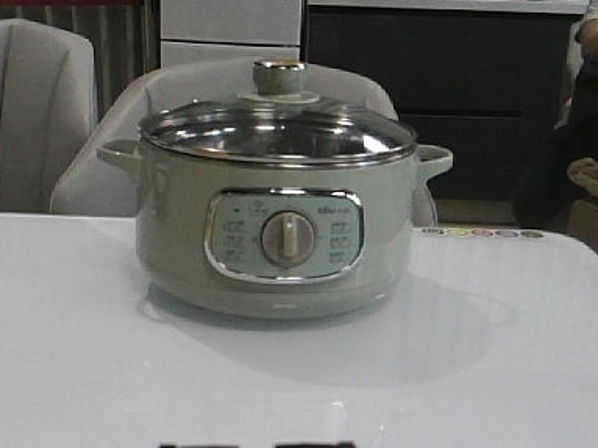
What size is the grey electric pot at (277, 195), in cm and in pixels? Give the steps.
Real size: about 25.6 cm
Edge pixels: (141, 122), (400, 276)
Size in the image = sqrt((400 - 141)^2 + (276 - 122)^2) = 301 px
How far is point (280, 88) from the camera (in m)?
0.644
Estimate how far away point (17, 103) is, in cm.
148.8
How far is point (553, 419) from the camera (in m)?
0.516
